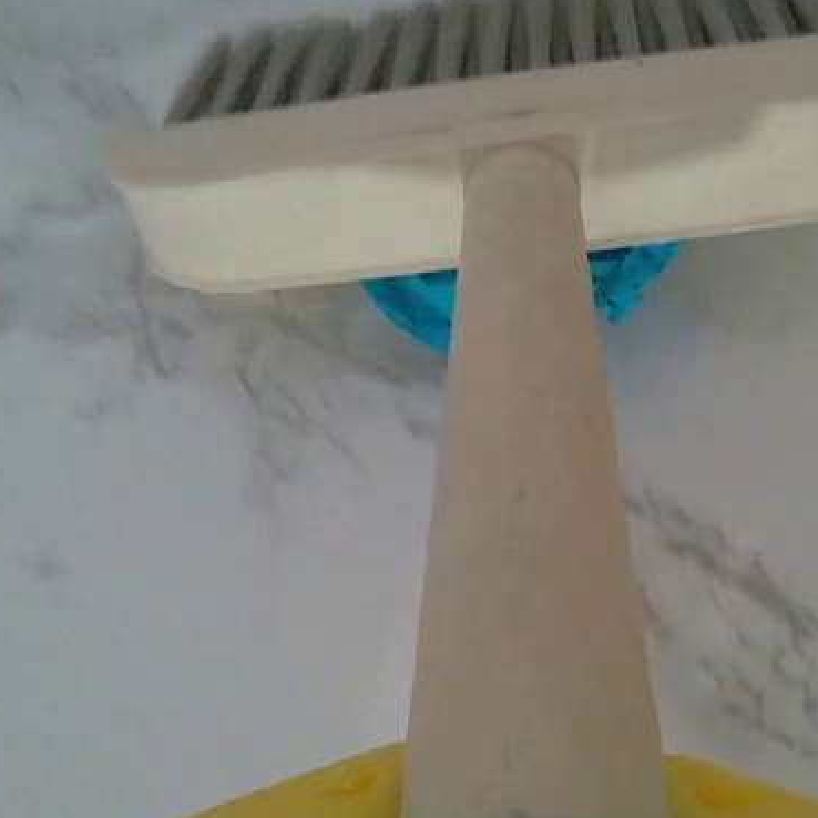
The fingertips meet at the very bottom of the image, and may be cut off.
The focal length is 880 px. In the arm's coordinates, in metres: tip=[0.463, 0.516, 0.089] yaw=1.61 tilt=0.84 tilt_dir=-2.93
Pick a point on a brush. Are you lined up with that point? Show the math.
Brush: at (526, 129)
Spot straight below the gripper: (541, 794)
Gap right in the picture ≈ -0.005 m
Gap up in the picture ≈ 0.105 m
Picture right, in the arm's axes = (cos(yaw), sin(yaw)) = (cos(1.61), sin(1.61)) = (-0.039, 0.999)
Picture up, in the arm's axes = (-sin(yaw), cos(yaw)) = (-0.999, -0.039)
Move = gap right * picture right + gap up * picture up = -0.005 * (-0.039, 0.999) + 0.105 * (-0.999, -0.039) = (-0.105, -0.009) m
Target = tip + move = (0.463, 0.516) + (-0.105, -0.009) = (0.358, 0.507) m
Length of the move = sqrt((-0.105)^2 + (-0.009)^2) = 0.105 m
Lined up (within 0.02 m)? 0.105 >= 0.02, so no
